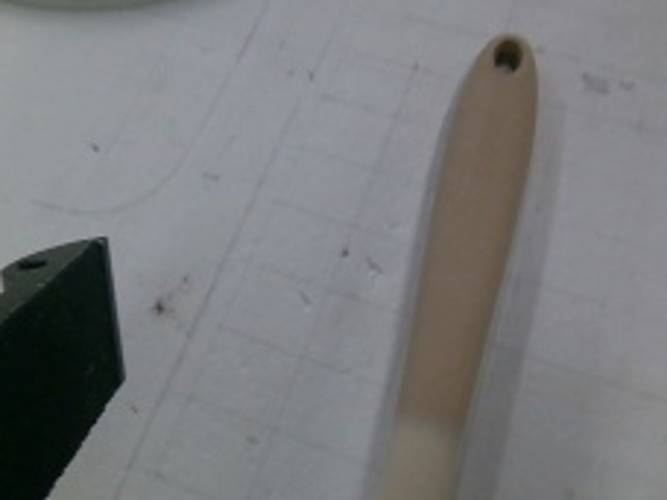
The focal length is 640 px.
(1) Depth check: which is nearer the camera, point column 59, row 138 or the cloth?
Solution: not in frame
(2) what is distance of point column 156, row 390 to the camera
(in cm) Number only.
Solution: 17
(3) Can you see a handle?
Solution: yep
